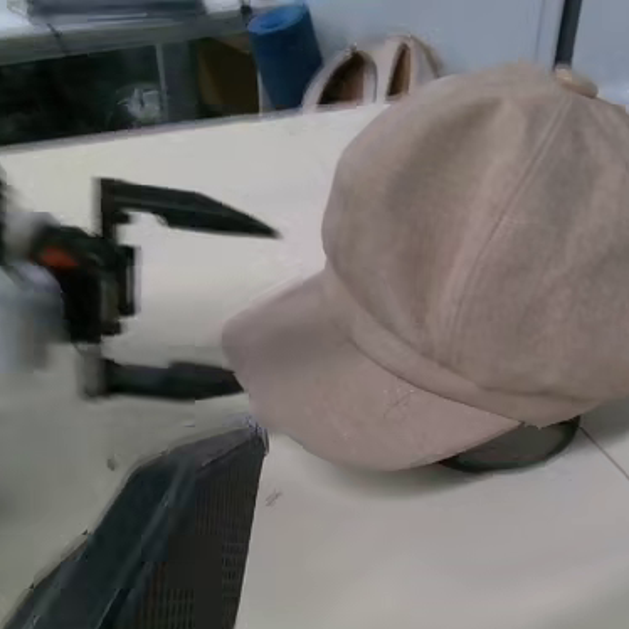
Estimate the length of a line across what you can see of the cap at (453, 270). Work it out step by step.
True size ≈ 15.9 cm
Opposite edges: (390, 110), (514, 426)
Size in the image = sqrt((514 - 390)^2 + (426 - 110)^2) = 339 px
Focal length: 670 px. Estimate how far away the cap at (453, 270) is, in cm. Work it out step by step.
Depth = focal length * true size / size in the image = 670 * 15.9 / 339 = 31.4 cm
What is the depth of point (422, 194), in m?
0.292
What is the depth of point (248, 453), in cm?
9.1
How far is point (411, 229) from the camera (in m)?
0.294
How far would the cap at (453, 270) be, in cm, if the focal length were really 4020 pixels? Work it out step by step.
Depth = focal length * true size / size in the image = 4020 * 15.9 / 339 = 188.5 cm
